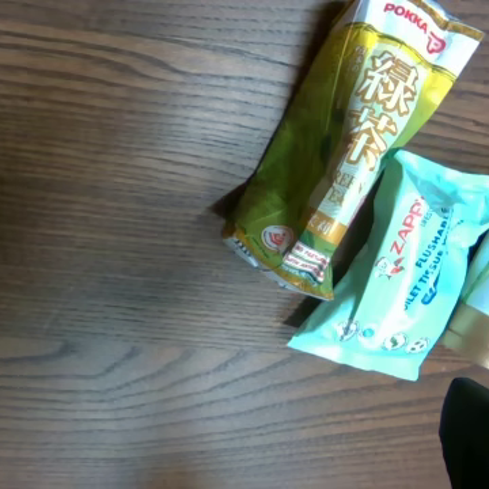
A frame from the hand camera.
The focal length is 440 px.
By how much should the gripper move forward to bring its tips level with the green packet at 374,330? approx. 117 millimetres
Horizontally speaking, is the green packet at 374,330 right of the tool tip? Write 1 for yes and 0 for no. 1
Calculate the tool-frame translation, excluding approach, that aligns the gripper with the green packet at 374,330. 90 millimetres to the right, 69 millimetres down
